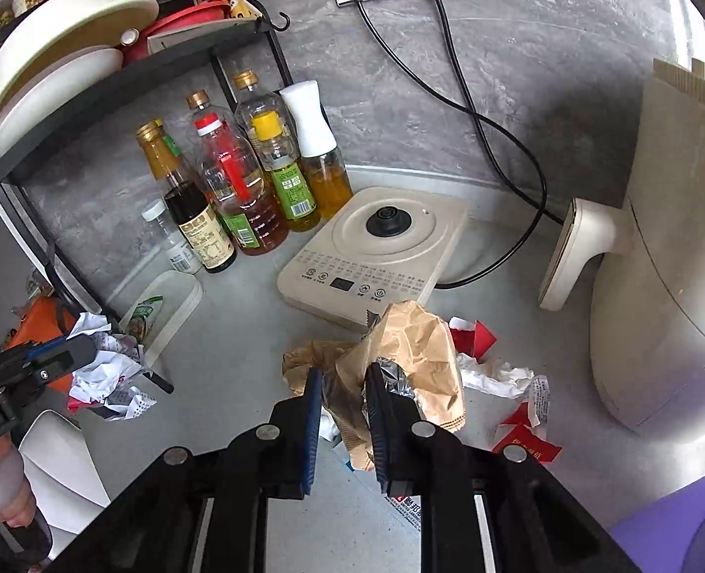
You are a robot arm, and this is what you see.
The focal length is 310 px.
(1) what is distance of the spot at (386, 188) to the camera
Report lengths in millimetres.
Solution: 431 mm
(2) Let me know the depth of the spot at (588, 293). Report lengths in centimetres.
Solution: 26.0 cm
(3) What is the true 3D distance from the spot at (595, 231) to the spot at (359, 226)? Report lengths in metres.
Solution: 0.276 m
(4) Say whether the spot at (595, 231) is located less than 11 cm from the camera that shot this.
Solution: No
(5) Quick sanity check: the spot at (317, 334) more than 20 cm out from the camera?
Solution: Yes
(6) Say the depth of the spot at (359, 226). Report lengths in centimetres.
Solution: 38.2 cm
